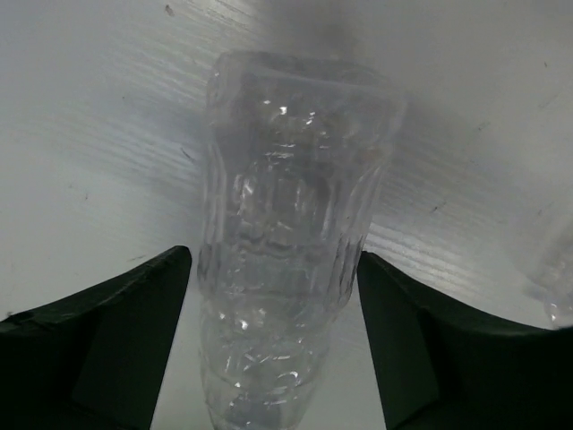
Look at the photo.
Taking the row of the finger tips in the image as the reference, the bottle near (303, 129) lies above it.
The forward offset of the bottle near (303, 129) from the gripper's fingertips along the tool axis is 3 centimetres.
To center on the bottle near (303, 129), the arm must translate right.
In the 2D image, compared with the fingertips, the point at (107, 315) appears lower.
